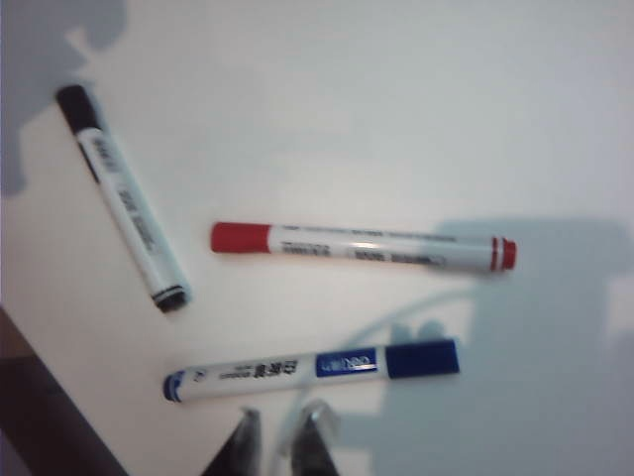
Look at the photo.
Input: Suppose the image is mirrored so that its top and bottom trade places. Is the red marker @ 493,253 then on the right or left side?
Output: Right
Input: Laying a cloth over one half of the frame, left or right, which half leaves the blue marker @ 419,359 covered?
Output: Right
